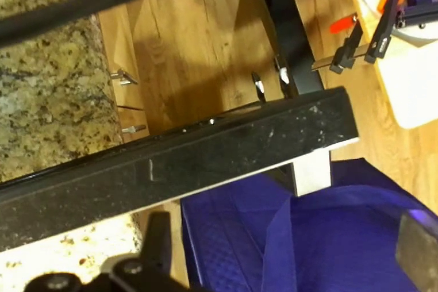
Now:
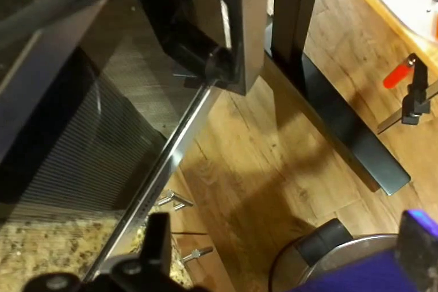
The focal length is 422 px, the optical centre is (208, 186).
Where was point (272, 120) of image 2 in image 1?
[231, 18]
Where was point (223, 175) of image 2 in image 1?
[172, 59]
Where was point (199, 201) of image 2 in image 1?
[143, 77]
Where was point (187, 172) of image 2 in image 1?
[138, 44]
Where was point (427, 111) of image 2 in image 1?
[350, 67]
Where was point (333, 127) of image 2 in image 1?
[283, 45]
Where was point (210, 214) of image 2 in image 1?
[150, 92]
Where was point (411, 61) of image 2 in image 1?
[355, 18]
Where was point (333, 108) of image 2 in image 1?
[289, 27]
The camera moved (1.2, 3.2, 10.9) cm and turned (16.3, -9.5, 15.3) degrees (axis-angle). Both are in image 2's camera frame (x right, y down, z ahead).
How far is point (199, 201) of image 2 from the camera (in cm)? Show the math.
Match in image 1: (143, 77)
Lens distortion: small
Corrected for the turn = (143, 77) rotated by (-16.3, 9.5, -15.3) degrees = (204, 210)
Disparity in y = 210 - 201 = 9 px, too small to triangulate
Estimated depth: about 127.5 cm
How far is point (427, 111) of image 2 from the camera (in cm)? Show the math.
Match in image 1: (350, 67)
Lens distortion: small
Corrected for the turn = (350, 67) rotated by (-16.3, 9.5, -15.3) degrees = (401, 143)
Disparity in y = 143 - 111 = 32 px
Pixels from centre = 143 - 186 = -43 px
Depth = (focal length * move down - pixels from centre * move ahead) / disparity = (422 * 3.2 - (-43) * 10.9) / 32 = (1350.4 - (-468.7)) / 32 = 1819.1 / 32 = 56.8 cm
